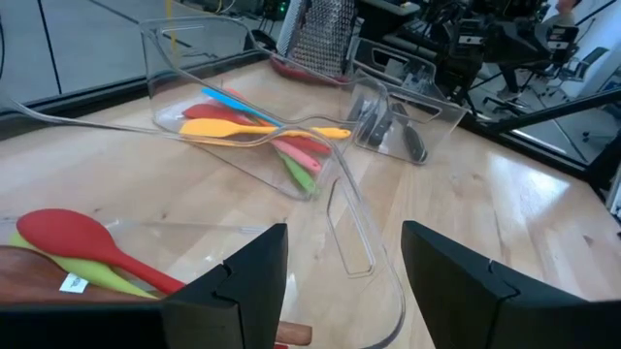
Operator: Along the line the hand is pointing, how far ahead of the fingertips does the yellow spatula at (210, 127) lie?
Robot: 11.1 inches.
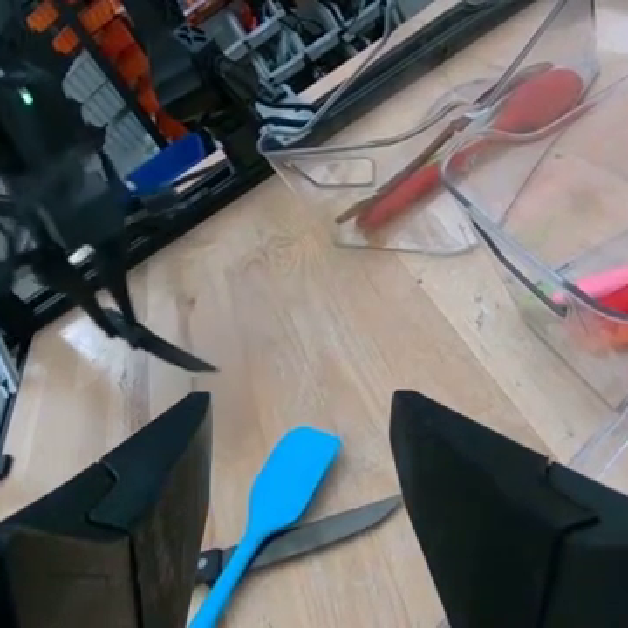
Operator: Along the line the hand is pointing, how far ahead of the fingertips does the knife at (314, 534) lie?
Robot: 5.7 inches.
